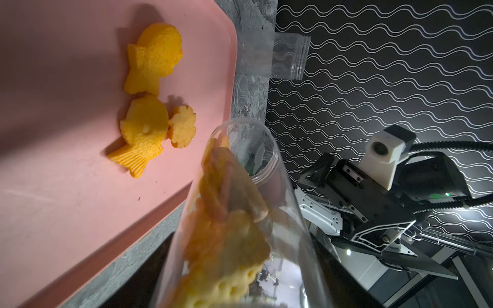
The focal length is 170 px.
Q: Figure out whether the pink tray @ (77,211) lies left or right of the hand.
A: I'd say left.
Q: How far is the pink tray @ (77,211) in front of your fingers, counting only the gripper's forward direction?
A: About 0.8 in along the axis.
